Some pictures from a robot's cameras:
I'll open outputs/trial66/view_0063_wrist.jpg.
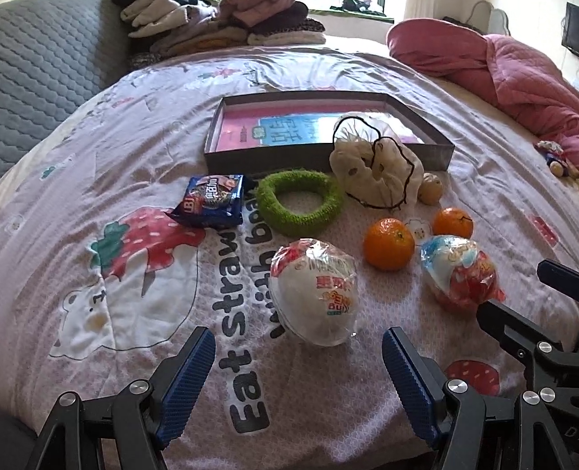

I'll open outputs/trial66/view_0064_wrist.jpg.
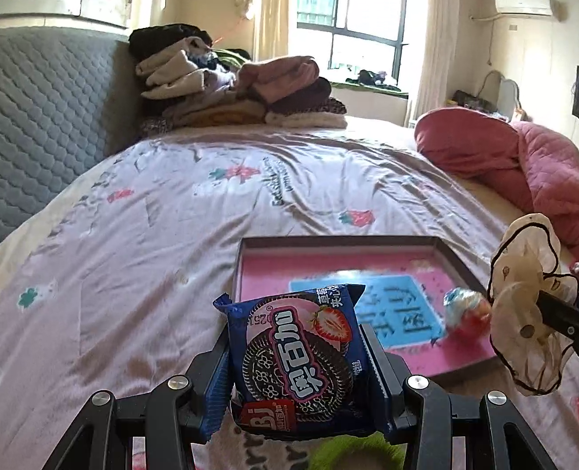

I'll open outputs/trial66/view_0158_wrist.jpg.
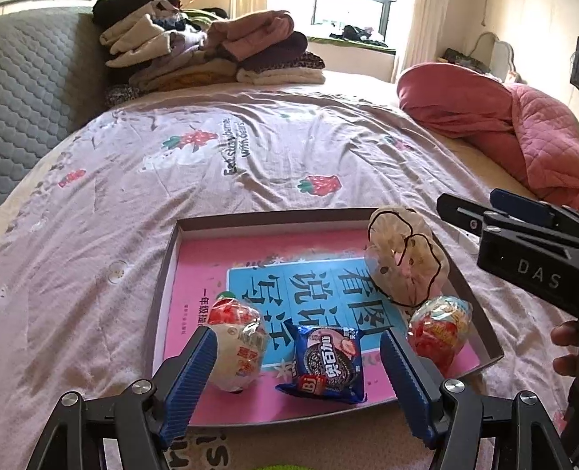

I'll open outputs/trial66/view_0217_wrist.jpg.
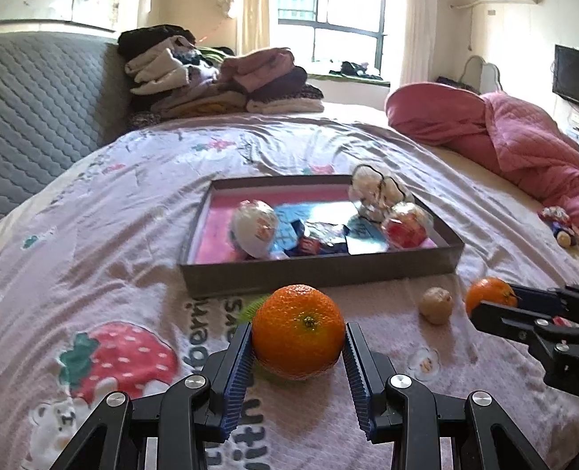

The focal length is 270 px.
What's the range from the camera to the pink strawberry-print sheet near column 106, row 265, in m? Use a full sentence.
The camera's distance to the pink strawberry-print sheet near column 106, row 265 comes out to 0.272 m.
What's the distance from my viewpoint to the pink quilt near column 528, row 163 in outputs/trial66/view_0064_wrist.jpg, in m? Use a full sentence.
The depth at the pink quilt near column 528, row 163 in outputs/trial66/view_0064_wrist.jpg is 0.597 m.
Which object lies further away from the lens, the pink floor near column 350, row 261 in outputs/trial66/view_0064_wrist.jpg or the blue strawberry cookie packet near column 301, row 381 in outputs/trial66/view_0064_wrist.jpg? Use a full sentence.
Comparing the blue strawberry cookie packet near column 301, row 381 in outputs/trial66/view_0064_wrist.jpg and the pink floor near column 350, row 261 in outputs/trial66/view_0064_wrist.jpg, the more distant object is the pink floor.
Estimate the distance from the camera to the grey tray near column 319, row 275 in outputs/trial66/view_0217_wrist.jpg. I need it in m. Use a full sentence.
The estimated depth of the grey tray near column 319, row 275 in outputs/trial66/view_0217_wrist.jpg from the camera is 0.250 m.
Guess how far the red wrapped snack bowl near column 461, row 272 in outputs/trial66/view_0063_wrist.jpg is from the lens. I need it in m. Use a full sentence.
From where the picture was taken, the red wrapped snack bowl near column 461, row 272 in outputs/trial66/view_0063_wrist.jpg is about 0.150 m away.
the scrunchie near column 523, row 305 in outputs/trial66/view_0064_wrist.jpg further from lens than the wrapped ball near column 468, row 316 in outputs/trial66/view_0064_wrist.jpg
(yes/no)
No
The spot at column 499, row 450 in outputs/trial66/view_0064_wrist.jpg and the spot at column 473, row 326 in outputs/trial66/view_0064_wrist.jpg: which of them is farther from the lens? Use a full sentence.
When the spot at column 499, row 450 in outputs/trial66/view_0064_wrist.jpg and the spot at column 473, row 326 in outputs/trial66/view_0064_wrist.jpg are compared by camera distance, the farther is the spot at column 473, row 326 in outputs/trial66/view_0064_wrist.jpg.
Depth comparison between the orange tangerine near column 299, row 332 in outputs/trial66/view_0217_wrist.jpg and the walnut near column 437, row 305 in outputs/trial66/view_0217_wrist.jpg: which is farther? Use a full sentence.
Between the orange tangerine near column 299, row 332 in outputs/trial66/view_0217_wrist.jpg and the walnut near column 437, row 305 in outputs/trial66/view_0217_wrist.jpg, the greater distance from the camera belongs to the walnut.
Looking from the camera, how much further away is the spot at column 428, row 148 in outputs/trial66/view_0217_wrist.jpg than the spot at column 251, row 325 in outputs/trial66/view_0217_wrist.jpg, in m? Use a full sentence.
Along the depth axis, the spot at column 428, row 148 in outputs/trial66/view_0217_wrist.jpg lies beyond the spot at column 251, row 325 in outputs/trial66/view_0217_wrist.jpg by 0.685 m.
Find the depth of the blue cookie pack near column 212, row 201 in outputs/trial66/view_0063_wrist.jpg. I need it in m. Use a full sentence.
The camera's distance to the blue cookie pack near column 212, row 201 in outputs/trial66/view_0063_wrist.jpg comes out to 0.220 m.
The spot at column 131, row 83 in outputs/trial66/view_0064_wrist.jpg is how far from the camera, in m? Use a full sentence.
From where the picture was taken, the spot at column 131, row 83 in outputs/trial66/view_0064_wrist.jpg is about 0.968 m away.
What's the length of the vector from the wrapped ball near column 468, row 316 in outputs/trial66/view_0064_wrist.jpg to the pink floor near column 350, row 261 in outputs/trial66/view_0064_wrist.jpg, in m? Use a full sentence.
The distance of the wrapped ball near column 468, row 316 in outputs/trial66/view_0064_wrist.jpg from the pink floor near column 350, row 261 in outputs/trial66/view_0064_wrist.jpg is about 0.177 m.
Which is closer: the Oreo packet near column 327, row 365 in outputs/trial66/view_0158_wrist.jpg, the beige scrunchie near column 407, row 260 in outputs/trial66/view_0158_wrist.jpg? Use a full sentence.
Between the Oreo packet near column 327, row 365 in outputs/trial66/view_0158_wrist.jpg and the beige scrunchie near column 407, row 260 in outputs/trial66/view_0158_wrist.jpg, the one more in the foreground is the Oreo packet.
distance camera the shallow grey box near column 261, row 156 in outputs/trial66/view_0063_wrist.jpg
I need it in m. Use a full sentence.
The range from the camera to the shallow grey box near column 261, row 156 in outputs/trial66/view_0063_wrist.jpg is 0.275 m.
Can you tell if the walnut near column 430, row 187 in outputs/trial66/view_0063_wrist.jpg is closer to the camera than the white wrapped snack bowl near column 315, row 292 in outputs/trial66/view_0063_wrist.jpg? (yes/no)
No
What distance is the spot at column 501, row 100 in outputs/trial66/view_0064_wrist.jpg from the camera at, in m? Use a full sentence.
The spot at column 501, row 100 in outputs/trial66/view_0064_wrist.jpg sits 2.208 m from the camera.
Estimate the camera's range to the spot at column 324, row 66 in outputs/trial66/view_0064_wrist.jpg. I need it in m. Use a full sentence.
The spot at column 324, row 66 in outputs/trial66/view_0064_wrist.jpg lies at roughly 2.928 m from the camera.
